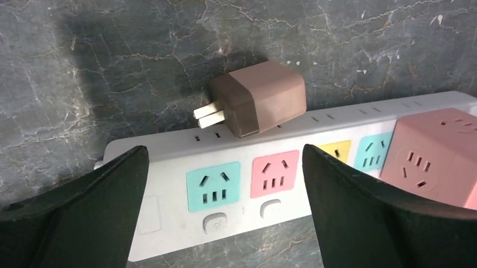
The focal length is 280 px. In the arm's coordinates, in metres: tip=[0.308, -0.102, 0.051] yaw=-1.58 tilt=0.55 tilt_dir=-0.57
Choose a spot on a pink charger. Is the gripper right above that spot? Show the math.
Pink charger: at (444, 155)
Going straight down, the gripper lands at: (213, 134)
Gap right in the picture: about 0.135 m
Gap up in the picture: about -0.017 m
Picture right, in the arm's axes = (cos(yaw), sin(yaw)) = (cos(-1.58), sin(-1.58)) = (-0.009, -1.000)
Picture up, in the arm's axes = (-sin(yaw), cos(yaw)) = (1.000, -0.009)
Move = gap right * picture right + gap up * picture up = 0.135 * (-0.009, -1.000) + (-0.017) * (1.000, -0.009) = (-0.018, -0.135) m
Target = tip + move = (0.308, -0.102) + (-0.018, -0.135) = (0.290, -0.237) m
Length of the move = sqrt((-0.018)^2 + (-0.135)^2) = 0.136 m
Lined up (within 0.02 m)? 0.136 >= 0.02, so no
